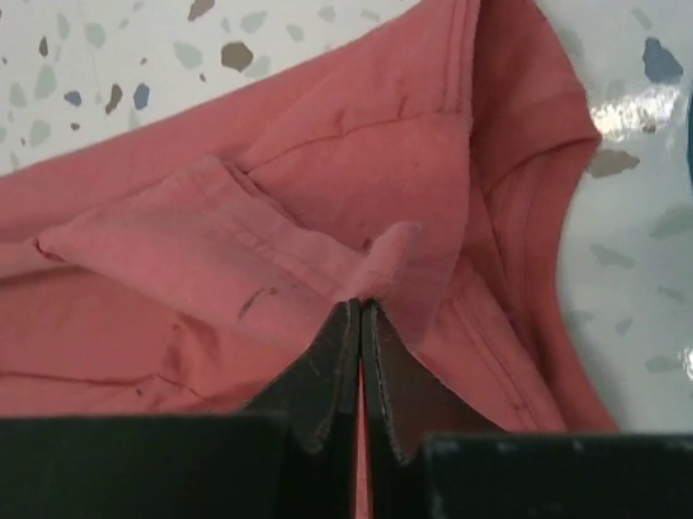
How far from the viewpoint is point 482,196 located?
0.851 ft

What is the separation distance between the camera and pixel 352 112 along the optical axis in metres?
0.253

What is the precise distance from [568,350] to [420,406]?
192 millimetres

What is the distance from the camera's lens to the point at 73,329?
0.394 meters

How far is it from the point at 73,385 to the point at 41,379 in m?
0.032

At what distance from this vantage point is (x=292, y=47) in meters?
0.307

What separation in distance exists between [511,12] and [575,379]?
159 millimetres

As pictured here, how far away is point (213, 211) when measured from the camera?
0.289 meters

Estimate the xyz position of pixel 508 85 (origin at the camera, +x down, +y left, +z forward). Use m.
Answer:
(-0.074, -0.069, 0.249)

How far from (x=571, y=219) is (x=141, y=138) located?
239 mm

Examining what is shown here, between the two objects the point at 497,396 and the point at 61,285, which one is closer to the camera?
the point at 497,396

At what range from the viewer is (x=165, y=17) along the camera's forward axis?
34.1 cm

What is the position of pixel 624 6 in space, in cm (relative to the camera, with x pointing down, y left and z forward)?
(-10.5, -11.5, 23.7)

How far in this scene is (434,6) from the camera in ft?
0.753

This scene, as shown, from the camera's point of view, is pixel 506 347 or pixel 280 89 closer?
pixel 506 347

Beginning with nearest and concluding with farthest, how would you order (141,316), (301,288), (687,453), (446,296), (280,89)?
(687,453) → (301,288) → (446,296) → (280,89) → (141,316)

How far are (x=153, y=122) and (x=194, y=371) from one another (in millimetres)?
147

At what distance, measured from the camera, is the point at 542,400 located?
9.66 inches

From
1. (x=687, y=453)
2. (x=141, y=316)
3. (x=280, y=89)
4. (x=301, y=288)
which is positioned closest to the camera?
(x=687, y=453)

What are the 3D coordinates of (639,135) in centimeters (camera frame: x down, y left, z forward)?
(-5.2, -12.1, 24.0)

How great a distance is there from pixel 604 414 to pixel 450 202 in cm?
11.3

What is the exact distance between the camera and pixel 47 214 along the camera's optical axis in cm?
37.3

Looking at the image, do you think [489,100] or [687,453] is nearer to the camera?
[687,453]
